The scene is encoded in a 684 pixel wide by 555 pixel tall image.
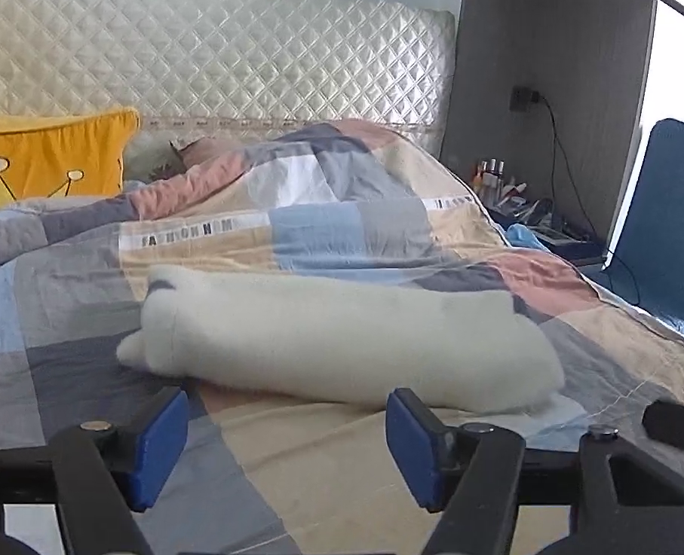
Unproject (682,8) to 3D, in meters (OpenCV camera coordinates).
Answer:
(1.116, -0.847, 1.426)

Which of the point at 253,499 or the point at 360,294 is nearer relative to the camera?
the point at 253,499

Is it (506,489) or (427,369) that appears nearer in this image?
(506,489)

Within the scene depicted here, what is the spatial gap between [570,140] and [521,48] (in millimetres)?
343

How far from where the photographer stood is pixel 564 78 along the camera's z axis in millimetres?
1660

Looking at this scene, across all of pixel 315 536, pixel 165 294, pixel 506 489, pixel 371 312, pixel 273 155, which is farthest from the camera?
pixel 273 155

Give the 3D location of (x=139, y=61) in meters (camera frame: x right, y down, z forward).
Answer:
(-0.442, -0.483, 1.139)

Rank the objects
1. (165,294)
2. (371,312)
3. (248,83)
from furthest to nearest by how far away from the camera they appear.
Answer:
(248,83) > (371,312) > (165,294)

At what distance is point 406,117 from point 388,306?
99.7 cm

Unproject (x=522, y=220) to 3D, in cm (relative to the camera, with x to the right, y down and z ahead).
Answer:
(54.4, -17.0, 163.9)

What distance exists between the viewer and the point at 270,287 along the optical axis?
652mm

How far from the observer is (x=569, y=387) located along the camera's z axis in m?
0.665

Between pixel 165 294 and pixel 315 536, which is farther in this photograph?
pixel 165 294

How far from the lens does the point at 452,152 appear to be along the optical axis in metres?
1.719

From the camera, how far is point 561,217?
1707mm

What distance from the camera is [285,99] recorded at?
134.4 cm

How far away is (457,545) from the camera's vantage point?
67 mm

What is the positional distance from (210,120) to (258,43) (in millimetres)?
222

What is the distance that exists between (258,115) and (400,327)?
34.35 inches

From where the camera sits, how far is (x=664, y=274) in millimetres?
1439

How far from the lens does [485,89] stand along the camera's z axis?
170.2 centimetres

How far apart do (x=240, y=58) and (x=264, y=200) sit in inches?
18.21

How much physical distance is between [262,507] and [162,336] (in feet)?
0.647
